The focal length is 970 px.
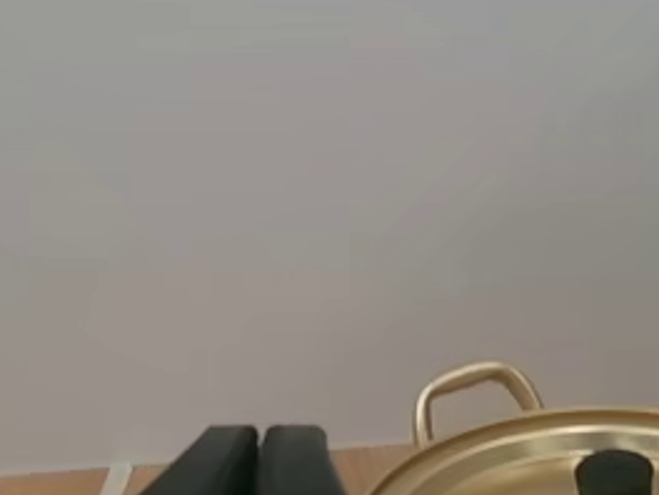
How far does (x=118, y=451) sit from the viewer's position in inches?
20.41

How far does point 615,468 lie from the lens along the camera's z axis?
0.283m

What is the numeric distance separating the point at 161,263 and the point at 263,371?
76 millimetres

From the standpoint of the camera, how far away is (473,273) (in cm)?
47.8

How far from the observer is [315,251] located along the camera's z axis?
477 mm

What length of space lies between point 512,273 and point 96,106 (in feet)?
0.708

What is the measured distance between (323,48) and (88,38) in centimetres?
10.8

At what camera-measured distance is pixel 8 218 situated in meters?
0.478

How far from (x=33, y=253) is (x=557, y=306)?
261 millimetres

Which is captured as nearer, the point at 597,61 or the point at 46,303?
the point at 597,61

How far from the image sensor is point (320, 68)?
1.462ft

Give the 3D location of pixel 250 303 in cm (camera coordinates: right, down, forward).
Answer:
(-3.9, 2.8, 48.8)

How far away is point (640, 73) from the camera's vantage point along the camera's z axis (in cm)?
44.1

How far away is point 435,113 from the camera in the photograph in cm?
45.1

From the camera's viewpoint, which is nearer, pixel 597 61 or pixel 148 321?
pixel 597 61

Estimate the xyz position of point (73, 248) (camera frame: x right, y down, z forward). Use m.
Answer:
(-0.125, 0.000, 0.482)

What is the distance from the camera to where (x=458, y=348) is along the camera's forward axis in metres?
0.492

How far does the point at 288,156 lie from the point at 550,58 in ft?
0.427

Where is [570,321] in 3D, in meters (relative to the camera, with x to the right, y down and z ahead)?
(0.121, 0.037, 0.484)

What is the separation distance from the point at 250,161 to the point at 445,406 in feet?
0.531
